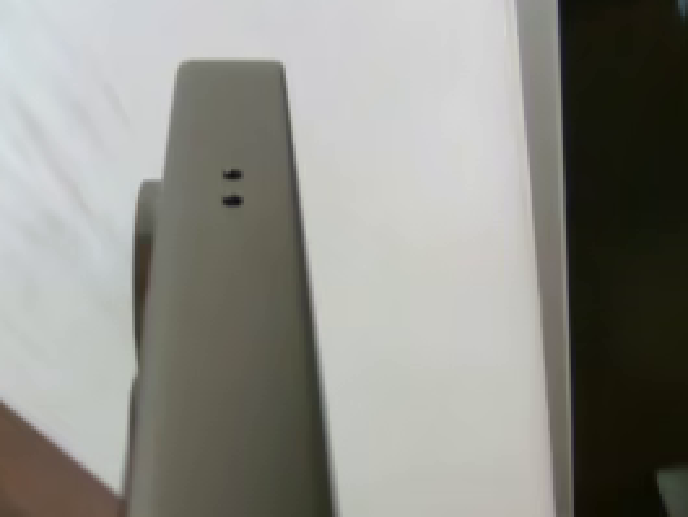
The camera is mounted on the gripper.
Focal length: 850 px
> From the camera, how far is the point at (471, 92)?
0.406 meters
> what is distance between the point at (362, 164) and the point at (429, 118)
0.040 meters
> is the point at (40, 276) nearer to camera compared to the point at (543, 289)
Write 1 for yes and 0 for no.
1
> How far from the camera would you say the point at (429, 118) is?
0.412 meters
